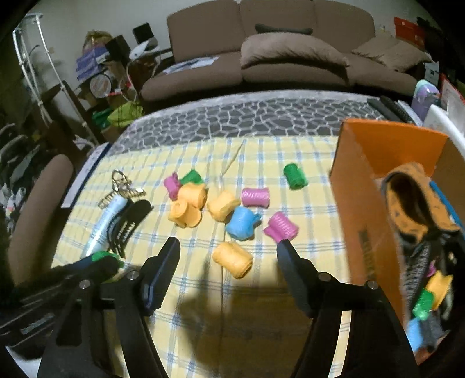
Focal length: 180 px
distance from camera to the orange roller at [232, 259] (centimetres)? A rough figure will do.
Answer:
16 centimeters
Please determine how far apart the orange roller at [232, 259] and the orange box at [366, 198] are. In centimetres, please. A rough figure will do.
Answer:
13 centimeters
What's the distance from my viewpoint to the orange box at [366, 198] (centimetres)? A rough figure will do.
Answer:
11 centimeters
